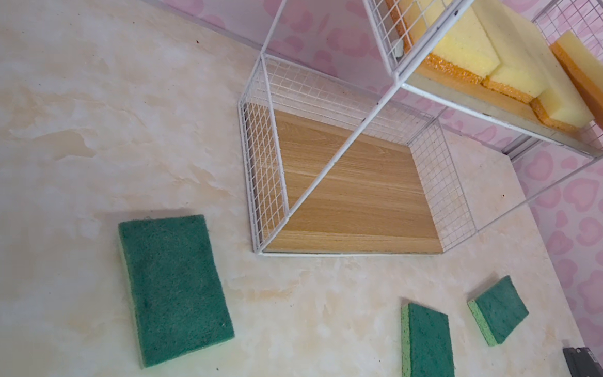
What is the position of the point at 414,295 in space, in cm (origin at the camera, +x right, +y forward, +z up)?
(15.8, 45.1, -13.9)

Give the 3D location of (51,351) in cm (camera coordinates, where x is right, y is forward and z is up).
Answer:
(-17.6, 27.6, -11.2)

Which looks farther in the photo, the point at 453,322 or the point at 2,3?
the point at 453,322

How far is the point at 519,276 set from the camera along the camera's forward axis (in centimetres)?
58.8

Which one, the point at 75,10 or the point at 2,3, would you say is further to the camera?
the point at 75,10

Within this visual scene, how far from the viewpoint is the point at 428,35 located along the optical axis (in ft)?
0.602

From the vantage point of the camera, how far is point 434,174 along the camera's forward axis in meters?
0.613

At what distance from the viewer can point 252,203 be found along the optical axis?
0.409 metres

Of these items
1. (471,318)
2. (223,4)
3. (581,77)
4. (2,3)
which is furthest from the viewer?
(223,4)

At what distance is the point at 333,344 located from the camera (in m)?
0.365

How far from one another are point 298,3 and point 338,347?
0.450 metres

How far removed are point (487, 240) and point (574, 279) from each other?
0.944ft

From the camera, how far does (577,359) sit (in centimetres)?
52.2

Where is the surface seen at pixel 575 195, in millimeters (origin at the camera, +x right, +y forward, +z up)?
(633, 704, -13)

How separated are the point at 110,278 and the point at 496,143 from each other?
2.776 ft

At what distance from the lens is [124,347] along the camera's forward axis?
29.4 cm

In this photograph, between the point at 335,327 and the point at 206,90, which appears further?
the point at 206,90

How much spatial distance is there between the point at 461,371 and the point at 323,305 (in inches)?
8.74

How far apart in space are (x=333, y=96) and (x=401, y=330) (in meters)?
0.358

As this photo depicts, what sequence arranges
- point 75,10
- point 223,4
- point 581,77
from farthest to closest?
1. point 223,4
2. point 75,10
3. point 581,77

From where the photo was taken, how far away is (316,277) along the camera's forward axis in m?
0.398

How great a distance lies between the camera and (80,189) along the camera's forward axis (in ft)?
1.129

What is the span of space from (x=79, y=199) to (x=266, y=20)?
357 mm
